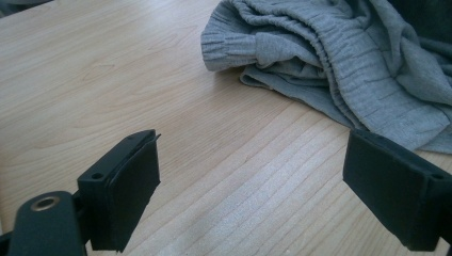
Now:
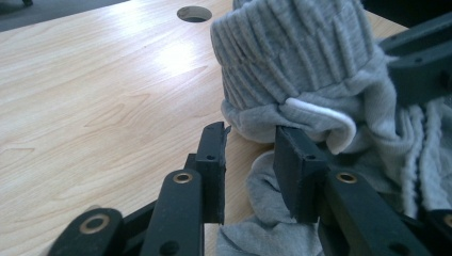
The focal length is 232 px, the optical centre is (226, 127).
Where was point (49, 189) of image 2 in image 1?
[129, 88]
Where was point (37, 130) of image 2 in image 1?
[115, 54]
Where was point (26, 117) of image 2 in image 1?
[105, 46]
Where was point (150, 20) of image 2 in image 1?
out of view
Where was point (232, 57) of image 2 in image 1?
out of view
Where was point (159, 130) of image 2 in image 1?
hidden
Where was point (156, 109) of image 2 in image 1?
hidden
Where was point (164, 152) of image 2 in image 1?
hidden
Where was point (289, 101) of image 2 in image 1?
out of view
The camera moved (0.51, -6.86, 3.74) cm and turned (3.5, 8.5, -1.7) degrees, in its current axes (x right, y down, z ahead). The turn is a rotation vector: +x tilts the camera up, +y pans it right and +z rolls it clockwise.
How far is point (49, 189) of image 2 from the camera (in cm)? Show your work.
Same point in image 1: (129, 88)
Lens distortion: small
With the camera's turn undone = (129, 88) rotated by (-3.5, -8.5, 1.7) degrees = (88, 96)
Disparity in y = 96 - 189 = -93 px
Pixels from centre = 96 - 127 = -31 px
Depth = (focal length · move down - pixels from centre · move ahead) / disparity = (232 · (-6.86) - (-31) · 3.74) / (-93) = (-1591.52 - (-115.94)) / (-93) = -1475.58 / (-93) = 15.9 cm
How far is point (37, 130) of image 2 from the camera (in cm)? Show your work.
Same point in image 1: (115, 54)
Lens distortion: small
With the camera's turn undone = (115, 54) rotated by (-3.5, -8.5, 1.7) degrees = (74, 60)
Disparity in y = 60 - 130 = -70 px
Pixels from centre = 60 - 127 = -67 px
Depth = (focal length · move down - pixels from centre · move ahead) / disparity = (232 · (-6.86) - (-67) · 3.74) / (-70) = (-1591.52 - (-250.58)) / (-70) = -1340.94 / (-70) = 19.2 cm
